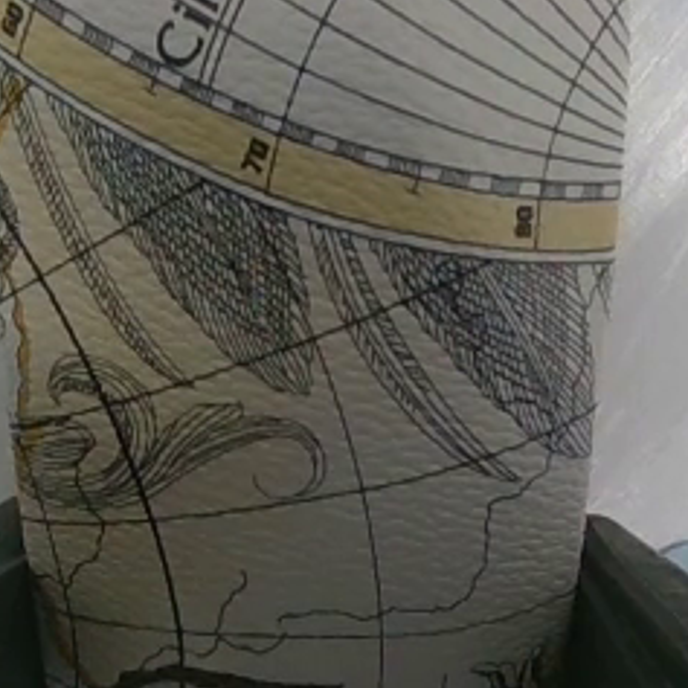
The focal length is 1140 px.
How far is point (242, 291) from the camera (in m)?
0.101
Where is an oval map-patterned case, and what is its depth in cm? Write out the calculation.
Position in the image: (303, 422)
Endpoints: (9, 418), (597, 378)
Size in pixels = √((597 − 9)² + (418 − 378)²) = 589 px
Actual size ≈ 5.6 cm
Distance from the camera = focal length × actual size ÷ size in pixels = 1140 × 5.6 ÷ 589 = 10.8 cm
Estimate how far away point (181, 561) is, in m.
0.109
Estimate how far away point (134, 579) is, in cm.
11.1
